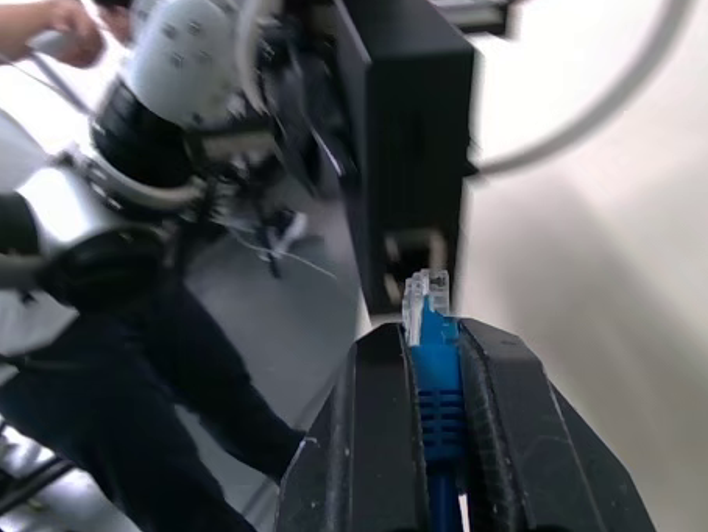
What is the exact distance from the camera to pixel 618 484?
0.062 metres

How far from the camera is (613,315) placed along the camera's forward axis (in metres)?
0.246

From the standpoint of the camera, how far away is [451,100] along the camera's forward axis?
12.4 centimetres

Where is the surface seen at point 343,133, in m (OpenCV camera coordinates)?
(-0.002, -0.028, 0.133)

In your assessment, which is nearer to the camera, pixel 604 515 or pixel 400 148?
pixel 604 515

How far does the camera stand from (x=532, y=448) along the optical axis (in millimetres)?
63

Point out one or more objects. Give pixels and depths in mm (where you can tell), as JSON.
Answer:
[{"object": "box", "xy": [414, 114], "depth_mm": 119}, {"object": "blue Ethernet cable", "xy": [429, 319]}]

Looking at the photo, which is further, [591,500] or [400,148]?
[400,148]

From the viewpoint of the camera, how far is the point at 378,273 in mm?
144

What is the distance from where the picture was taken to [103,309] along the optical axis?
325 millimetres

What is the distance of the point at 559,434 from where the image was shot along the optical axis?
66 millimetres

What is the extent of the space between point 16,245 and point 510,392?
0.291m

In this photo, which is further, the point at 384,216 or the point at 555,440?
the point at 384,216

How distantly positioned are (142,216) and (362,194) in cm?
21.3

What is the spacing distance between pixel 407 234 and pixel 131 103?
200 millimetres

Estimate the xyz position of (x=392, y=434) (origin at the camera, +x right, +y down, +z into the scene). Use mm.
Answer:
(4, 18, 64)

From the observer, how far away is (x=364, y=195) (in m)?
0.127

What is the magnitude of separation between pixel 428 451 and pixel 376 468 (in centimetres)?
1.8
